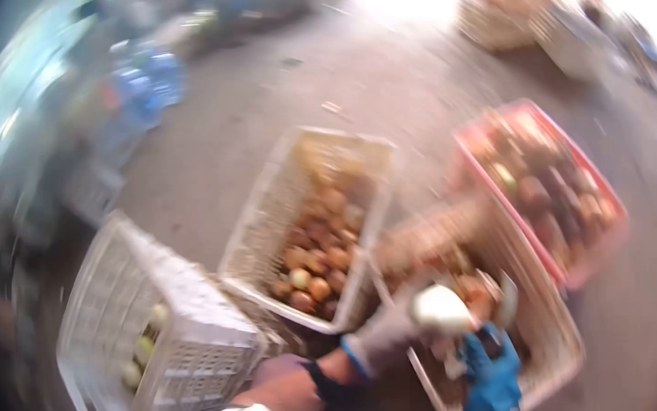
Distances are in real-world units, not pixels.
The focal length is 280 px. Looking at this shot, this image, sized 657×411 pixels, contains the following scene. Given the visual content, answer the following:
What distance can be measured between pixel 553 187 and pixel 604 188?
0.688ft

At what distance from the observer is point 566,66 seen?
975 millimetres

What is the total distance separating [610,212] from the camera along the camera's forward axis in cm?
49.0

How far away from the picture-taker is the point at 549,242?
56.3cm

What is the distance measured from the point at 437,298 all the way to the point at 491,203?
0.390 metres

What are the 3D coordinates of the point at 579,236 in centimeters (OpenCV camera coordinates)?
(66.6, 9.8, 53.1)

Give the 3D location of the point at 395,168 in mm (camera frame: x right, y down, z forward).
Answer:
(176, -97, 721)

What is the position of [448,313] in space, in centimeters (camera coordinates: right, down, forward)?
(15.0, 14.3, 32.2)

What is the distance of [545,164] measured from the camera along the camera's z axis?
57.0cm

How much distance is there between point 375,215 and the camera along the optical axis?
2.211ft

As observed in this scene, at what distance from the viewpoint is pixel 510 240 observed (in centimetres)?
56.2

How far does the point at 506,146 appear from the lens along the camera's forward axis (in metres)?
0.647

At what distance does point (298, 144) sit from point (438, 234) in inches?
18.60

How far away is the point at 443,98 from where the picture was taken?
1111 millimetres

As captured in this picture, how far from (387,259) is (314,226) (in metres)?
0.258

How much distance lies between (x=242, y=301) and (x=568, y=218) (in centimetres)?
90.1

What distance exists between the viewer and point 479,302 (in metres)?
0.339

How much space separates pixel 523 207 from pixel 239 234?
75.2cm
